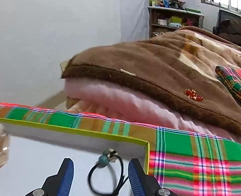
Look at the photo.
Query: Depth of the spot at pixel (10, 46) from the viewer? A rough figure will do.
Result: Roughly 73 centimetres.
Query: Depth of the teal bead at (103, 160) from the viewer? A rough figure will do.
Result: Roughly 18 centimetres.
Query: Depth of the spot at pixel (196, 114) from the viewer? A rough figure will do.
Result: Roughly 32 centimetres.
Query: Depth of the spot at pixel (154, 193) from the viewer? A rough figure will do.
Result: Roughly 7 centimetres.
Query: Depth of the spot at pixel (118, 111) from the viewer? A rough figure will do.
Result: Roughly 37 centimetres.
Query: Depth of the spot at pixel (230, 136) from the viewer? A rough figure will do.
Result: Roughly 28 centimetres.
